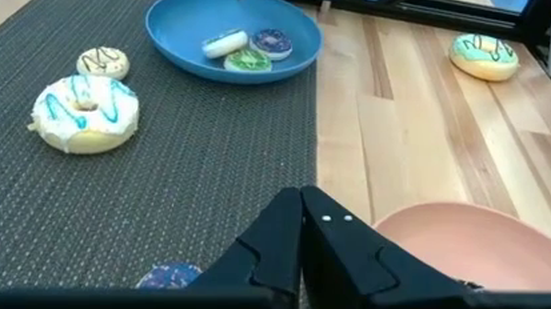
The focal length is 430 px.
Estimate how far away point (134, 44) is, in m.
0.492
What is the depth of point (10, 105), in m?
0.382
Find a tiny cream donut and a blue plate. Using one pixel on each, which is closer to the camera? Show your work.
Tiny cream donut: pixel (102, 61), depth ≈ 42.3 cm
Blue plate: pixel (183, 23), depth ≈ 53.1 cm
Compare the depths: 42.3 < 53.1
Closer to the camera: tiny cream donut
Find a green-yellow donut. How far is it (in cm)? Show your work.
Pixel: (484, 57)
Edge pixels: (450, 49), (520, 66)
Span in pixels = √((520 - 450)² + (66 - 49)²) = 72 px
Physical span ≈ 8.9 cm
Depth = focal length · physical span / span in pixels = 430 · 8.9 / 72 = 53.2 cm
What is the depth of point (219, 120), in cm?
41.0
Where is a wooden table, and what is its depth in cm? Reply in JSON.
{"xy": [419, 129], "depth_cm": 45.1}
